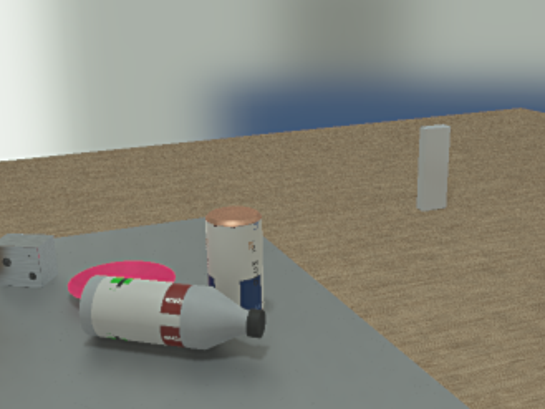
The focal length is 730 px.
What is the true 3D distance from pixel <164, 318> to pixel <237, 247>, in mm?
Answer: 121 mm
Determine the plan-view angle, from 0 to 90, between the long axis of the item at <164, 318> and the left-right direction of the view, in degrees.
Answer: 16 degrees
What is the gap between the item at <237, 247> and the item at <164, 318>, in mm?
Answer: 30 mm
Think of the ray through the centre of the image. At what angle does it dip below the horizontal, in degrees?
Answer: 17 degrees
